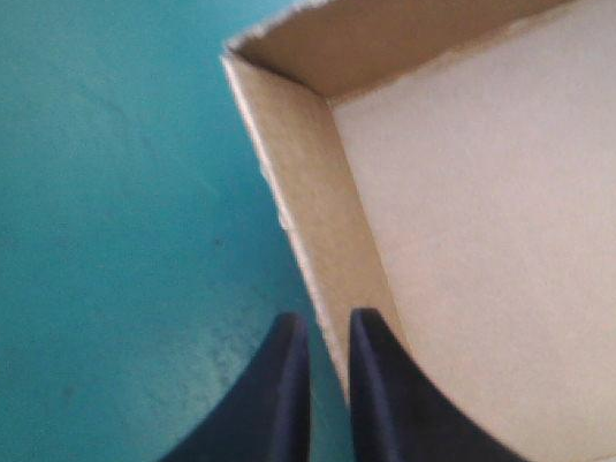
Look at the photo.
Pixel x=578, y=158 sits 22.0 cm from the camera.
Pixel x=537, y=345 sits 22.9 cm from the camera.
Pixel x=59, y=0 sits 27.7 cm from the camera.
